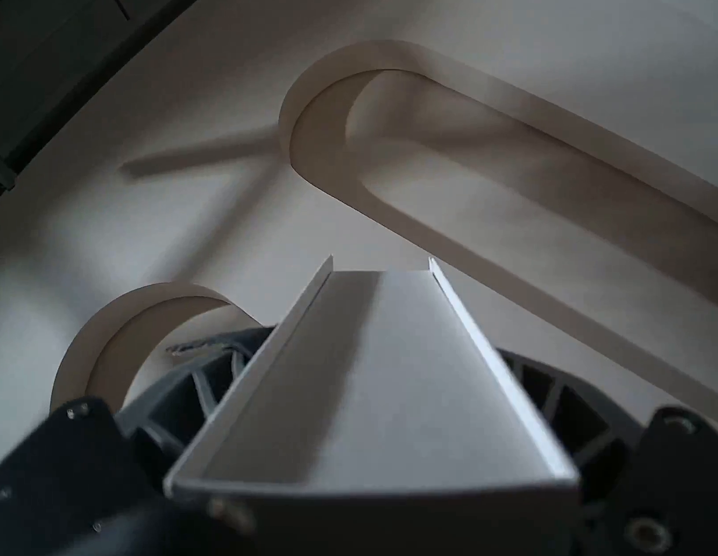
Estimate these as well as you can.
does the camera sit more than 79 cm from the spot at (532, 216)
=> Yes
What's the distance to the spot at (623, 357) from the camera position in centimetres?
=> 142 cm
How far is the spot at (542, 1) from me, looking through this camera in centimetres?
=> 169 cm
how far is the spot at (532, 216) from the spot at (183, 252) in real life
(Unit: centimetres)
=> 130 cm
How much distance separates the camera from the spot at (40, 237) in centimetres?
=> 159 cm
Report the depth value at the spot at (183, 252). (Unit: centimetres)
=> 150 cm
